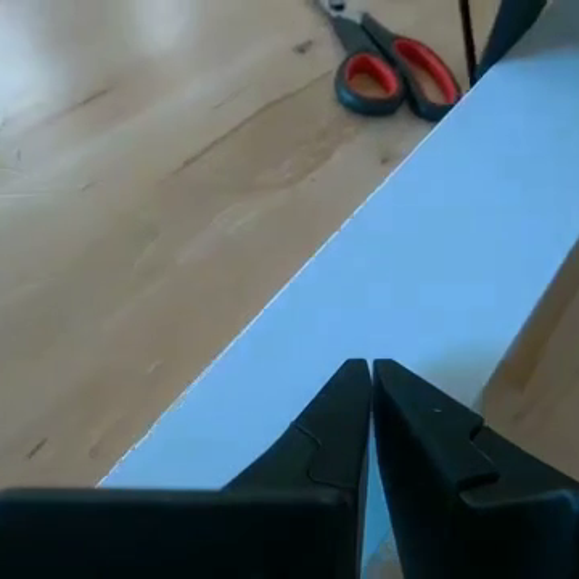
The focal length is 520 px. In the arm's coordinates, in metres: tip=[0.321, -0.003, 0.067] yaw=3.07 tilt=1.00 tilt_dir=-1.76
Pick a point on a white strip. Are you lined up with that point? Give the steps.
White strip: at (417, 290)
Spot straight below the gripper: (310, 492)
Gap right in the picture ~ 0.012 m
Gap up in the picture ~ 0.022 m
Picture right, in the arm's axes = (cos(yaw), sin(yaw)) = (cos(3.07), sin(3.07)) = (-0.997, 0.072)
Picture up, in the arm's axes = (-sin(yaw), cos(yaw)) = (-0.072, -0.997)
Move = gap right * picture right + gap up * picture up = 0.012 * (-0.997, 0.072) + 0.022 * (-0.072, -0.997) = (-0.014, -0.021) m
Target = tip + move = (0.321, -0.003) + (-0.014, -0.021) = (0.307, -0.024) m
Length of the move = sqrt((-0.014)**2 + (-0.021)**2) = 0.025 m
Lined up (within 0.02 m)? 0.025 >= 0.02, so no
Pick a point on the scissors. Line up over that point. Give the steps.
Scissors: at (391, 71)
Spot straight below the gripper: (310, 492)
Gap right in the picture ~ 0.042 m
Gap up in the picture ~ 0.229 m
Picture right, in the arm's axes = (cos(yaw), sin(yaw)) = (cos(3.07), sin(3.07)) = (-0.997, 0.072)
Picture up, in the arm's axes = (-sin(yaw), cos(yaw)) = (-0.072, -0.997)
Move = gap right * picture right + gap up * picture up = 0.042 * (-0.997, 0.072) + 0.229 * (-0.072, -0.997) = (-0.058, -0.225) m
Target = tip + move = (0.321, -0.003) + (-0.058, -0.225) = (0.263, -0.228) m
Length of the move = sqrt((-0.058)**2 + (-0.225)**2) = 0.232 m
Lined up to begin with (within 0.02 m)? 0.232 >= 0.02, so no
